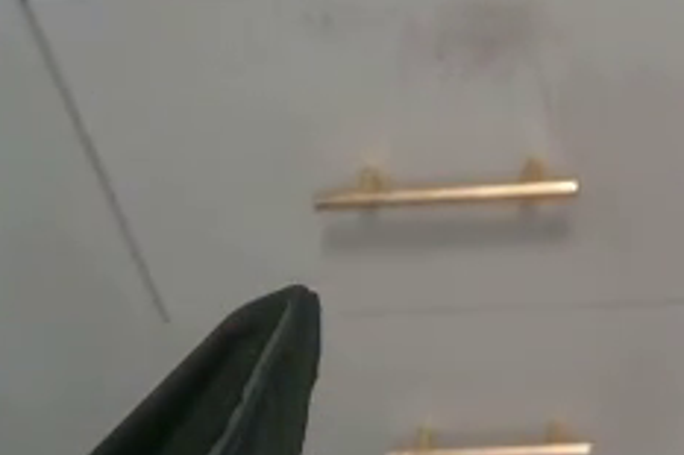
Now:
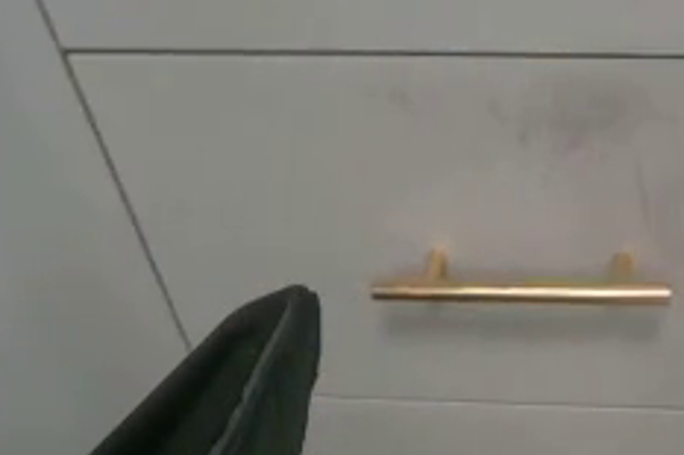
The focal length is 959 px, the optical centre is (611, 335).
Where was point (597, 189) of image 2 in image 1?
[506, 98]
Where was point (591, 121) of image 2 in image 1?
[496, 36]
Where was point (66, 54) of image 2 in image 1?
out of view
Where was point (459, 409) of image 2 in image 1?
[398, 319]
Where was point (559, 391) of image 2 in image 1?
[487, 295]
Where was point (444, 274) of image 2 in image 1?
[377, 186]
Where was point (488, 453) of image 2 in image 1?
[428, 362]
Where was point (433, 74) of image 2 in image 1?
out of view
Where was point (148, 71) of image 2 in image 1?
[103, 8]
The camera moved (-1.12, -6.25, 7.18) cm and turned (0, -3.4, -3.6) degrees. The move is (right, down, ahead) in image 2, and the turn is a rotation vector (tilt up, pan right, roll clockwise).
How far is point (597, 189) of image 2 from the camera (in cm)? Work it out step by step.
Match in image 1: (506, 98)
Lens distortion: small
With the camera's turn undone = (506, 98) rotated by (0, 3.4, 3.6) degrees = (578, 95)
Shift in y = 95 − 189 = -94 px
Pixels from centre = 95 − 335 = -240 px
Depth = (focal length × move down − pixels from centre × move ahead) ÷ shift = (959 × (-6.25) − (-240) × 7.18) ÷ (-94) = (-5993.75 − (-1723.2)) ÷ (-94) = -4270.55 ÷ (-94) = 45.4 cm
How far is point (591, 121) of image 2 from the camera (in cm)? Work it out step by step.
Match in image 1: (496, 36)
Lens distortion: small
With the camera's turn undone = (496, 36) rotated by (0, 3.4, 3.6) degrees = (572, 33)
Shift in y = 33 − 121 = -88 px
Pixels from centre = 33 − 335 = -302 px
Depth = (focal length × move down − pixels from centre × move ahead) ÷ shift = (959 × (-6.25) − (-302) × 7.18) ÷ (-88) = (-5993.75 − (-2168.36)) ÷ (-88) = -3825.39 ÷ (-88) = 43.5 cm
